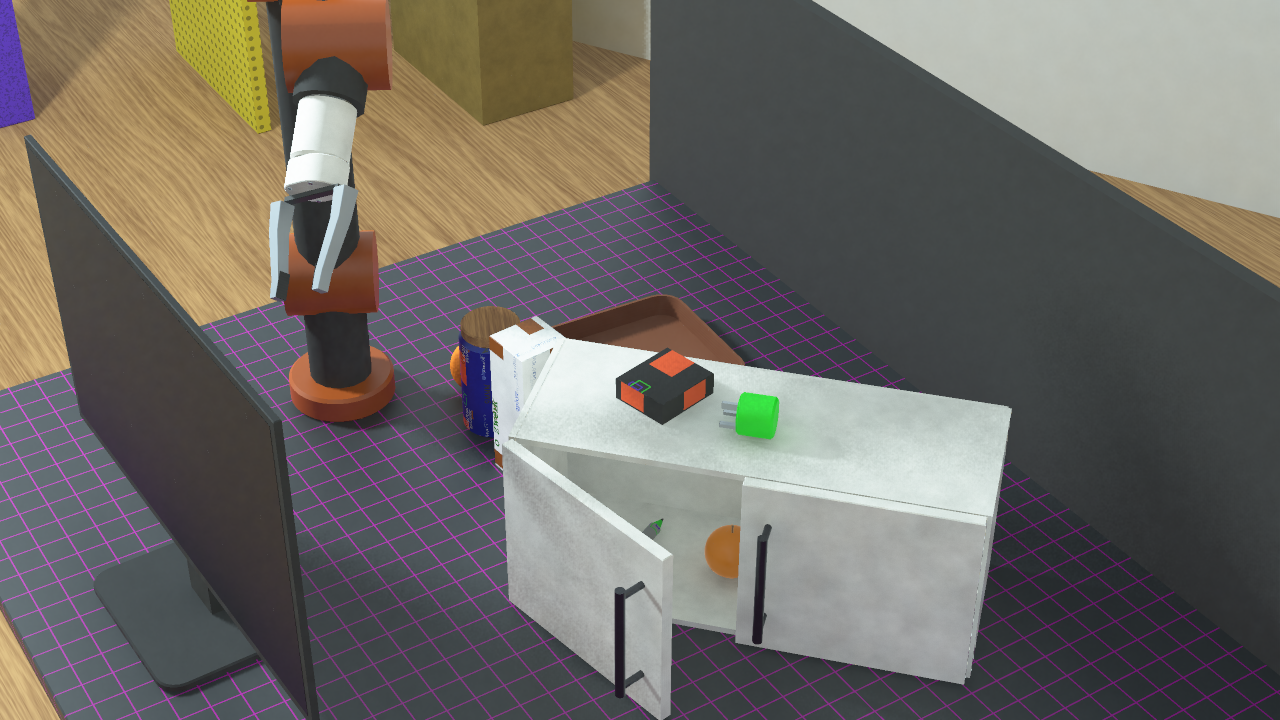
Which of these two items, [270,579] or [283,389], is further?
[283,389]

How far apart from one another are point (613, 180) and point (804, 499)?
2844mm

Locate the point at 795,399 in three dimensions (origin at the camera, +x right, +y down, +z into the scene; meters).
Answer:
(0.168, 0.043, 2.125)

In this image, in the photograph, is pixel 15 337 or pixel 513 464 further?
pixel 15 337

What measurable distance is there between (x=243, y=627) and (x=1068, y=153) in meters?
3.25

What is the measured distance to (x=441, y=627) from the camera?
2158 mm

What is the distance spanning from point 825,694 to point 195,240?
2.82m

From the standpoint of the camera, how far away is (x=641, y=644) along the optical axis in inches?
79.03

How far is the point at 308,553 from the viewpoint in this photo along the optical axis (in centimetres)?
225.6

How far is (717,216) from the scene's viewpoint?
2.82m

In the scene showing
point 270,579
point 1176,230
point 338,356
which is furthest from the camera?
point 338,356

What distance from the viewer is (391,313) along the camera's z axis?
8.702 feet

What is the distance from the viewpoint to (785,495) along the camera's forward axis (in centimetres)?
200.1

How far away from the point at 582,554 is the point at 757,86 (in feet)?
2.77

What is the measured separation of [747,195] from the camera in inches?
107.36

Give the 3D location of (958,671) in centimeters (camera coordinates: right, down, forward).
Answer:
(33.6, 32.8, 207.7)

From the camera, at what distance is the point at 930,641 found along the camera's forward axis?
2.06m
